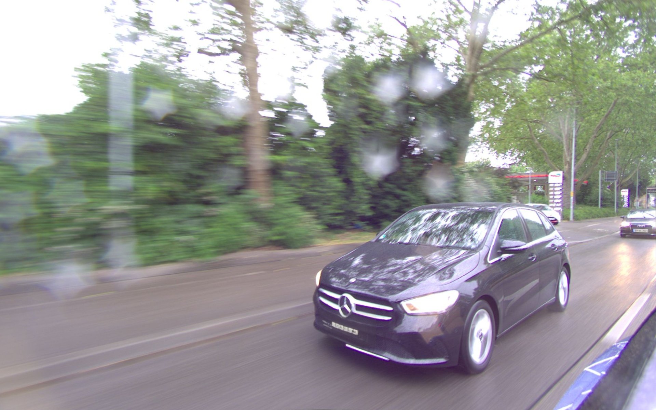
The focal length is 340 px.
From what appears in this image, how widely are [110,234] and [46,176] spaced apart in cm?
146

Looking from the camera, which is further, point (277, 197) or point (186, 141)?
point (277, 197)

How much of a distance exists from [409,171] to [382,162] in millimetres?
1133

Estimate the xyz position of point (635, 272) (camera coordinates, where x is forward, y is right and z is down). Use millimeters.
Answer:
(7432, 6837, 1515)

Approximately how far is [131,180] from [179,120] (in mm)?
1565

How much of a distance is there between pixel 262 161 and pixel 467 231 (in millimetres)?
6485

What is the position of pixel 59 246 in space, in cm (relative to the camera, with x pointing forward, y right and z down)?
(606, -471, 78)

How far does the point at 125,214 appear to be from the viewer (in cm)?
677

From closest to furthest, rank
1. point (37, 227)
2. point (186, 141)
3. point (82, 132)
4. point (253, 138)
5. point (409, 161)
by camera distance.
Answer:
point (37, 227)
point (82, 132)
point (186, 141)
point (253, 138)
point (409, 161)

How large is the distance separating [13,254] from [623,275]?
11942mm

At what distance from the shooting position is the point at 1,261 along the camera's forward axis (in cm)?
602

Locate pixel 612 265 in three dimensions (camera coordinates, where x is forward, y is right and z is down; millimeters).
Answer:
(8380, 7134, 1542)

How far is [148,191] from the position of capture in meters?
7.41

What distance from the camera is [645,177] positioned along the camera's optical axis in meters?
78.3

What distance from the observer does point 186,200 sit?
32.0ft

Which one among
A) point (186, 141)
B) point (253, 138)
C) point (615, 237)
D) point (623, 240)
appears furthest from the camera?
point (615, 237)

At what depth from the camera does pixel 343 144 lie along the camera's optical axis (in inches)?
530

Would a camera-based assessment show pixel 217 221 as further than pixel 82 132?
Yes

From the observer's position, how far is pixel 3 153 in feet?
19.5

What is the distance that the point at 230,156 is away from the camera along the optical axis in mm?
9423

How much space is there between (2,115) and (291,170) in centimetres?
671

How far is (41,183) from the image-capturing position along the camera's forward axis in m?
6.22

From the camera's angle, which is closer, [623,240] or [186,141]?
[186,141]
